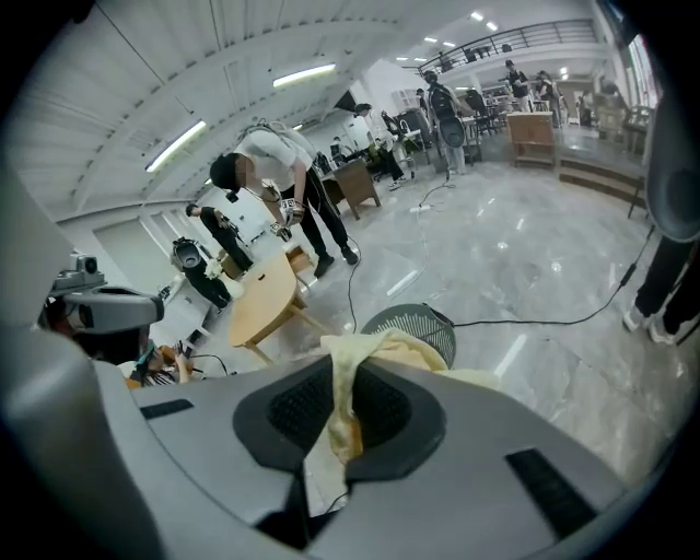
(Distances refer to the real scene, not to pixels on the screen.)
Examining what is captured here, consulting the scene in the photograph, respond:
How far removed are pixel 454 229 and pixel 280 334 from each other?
5.743 feet

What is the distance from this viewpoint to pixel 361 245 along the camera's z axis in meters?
1.781

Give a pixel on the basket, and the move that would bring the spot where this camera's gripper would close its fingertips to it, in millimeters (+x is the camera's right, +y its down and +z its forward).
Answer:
(421,323), offset (320, 147, 541)

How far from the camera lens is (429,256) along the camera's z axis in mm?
1183

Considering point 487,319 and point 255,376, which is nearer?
point 255,376

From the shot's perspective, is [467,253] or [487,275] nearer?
[487,275]

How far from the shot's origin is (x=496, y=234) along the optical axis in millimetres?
987

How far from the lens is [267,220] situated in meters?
5.266

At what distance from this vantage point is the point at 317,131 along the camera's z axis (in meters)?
3.886

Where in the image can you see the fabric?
(368,350)

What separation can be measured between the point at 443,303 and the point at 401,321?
1.196 ft

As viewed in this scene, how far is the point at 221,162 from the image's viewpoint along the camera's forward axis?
0.774m

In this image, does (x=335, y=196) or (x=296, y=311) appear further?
(x=335, y=196)

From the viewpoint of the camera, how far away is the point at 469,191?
156.2 centimetres

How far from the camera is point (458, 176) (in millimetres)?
1989

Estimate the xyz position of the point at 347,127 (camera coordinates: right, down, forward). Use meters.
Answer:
(0.005, -4.439, 3.989)

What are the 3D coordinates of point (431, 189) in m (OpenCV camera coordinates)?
(1.187, -1.211, 2.038)

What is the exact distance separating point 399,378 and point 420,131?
14.790 feet

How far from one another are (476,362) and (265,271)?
1403 mm
